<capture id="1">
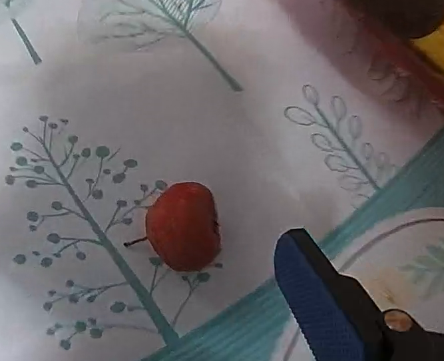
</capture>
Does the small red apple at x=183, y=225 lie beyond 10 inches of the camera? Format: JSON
{"result": false}

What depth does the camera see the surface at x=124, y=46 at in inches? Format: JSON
{"result_in": 8.5}

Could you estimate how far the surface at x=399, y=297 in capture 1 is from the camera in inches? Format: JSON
{"result_in": 7.6}

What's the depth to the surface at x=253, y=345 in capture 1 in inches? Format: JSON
{"result_in": 6.9}

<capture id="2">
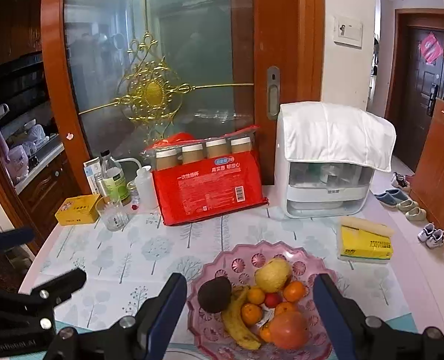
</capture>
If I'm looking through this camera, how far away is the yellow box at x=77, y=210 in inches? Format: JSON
{"result_in": 25.9}

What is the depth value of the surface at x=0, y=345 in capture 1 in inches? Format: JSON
{"result_in": 6.0}

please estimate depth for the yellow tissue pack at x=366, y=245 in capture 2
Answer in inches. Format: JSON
{"result_in": 16.5}

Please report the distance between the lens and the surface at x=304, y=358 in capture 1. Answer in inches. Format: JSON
{"result_in": 7.0}

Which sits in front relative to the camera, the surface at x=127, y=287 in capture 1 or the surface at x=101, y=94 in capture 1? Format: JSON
{"result": "surface at x=127, y=287 in capture 1"}

